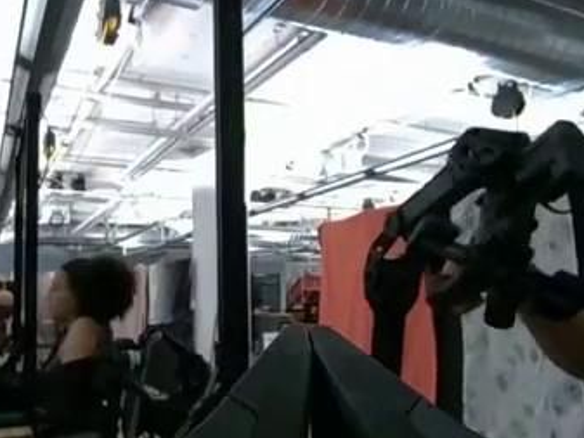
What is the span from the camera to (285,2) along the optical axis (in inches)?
106.20

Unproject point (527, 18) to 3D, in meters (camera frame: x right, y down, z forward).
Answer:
(1.256, -1.071, 3.141)

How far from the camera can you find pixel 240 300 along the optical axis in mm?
776

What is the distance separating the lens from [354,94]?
4614 millimetres

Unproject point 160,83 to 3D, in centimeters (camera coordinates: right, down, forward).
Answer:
(-106.1, -107.5, 451.4)

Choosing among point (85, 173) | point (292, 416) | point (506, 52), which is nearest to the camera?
point (292, 416)

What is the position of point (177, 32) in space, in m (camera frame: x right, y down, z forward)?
(-0.787, -1.269, 3.870)

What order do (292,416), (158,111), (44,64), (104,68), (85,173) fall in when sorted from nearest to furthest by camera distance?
1. (292,416)
2. (44,64)
3. (104,68)
4. (158,111)
5. (85,173)

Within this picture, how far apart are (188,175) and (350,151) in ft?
5.201

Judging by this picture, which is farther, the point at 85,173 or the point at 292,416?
the point at 85,173

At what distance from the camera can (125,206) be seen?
17.446 feet

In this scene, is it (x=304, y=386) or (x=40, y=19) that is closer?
(x=304, y=386)

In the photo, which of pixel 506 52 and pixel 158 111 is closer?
pixel 506 52

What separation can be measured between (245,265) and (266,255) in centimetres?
454.7

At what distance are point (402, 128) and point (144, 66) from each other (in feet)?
7.695

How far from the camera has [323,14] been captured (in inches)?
110.53

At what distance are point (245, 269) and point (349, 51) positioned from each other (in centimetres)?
340.7

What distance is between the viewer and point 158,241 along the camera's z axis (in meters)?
5.319

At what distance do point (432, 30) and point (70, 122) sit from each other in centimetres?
310.7

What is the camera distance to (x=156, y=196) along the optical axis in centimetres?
535.4

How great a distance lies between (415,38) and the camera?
3.059m

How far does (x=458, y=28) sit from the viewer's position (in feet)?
9.949

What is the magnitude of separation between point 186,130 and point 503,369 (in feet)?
11.481
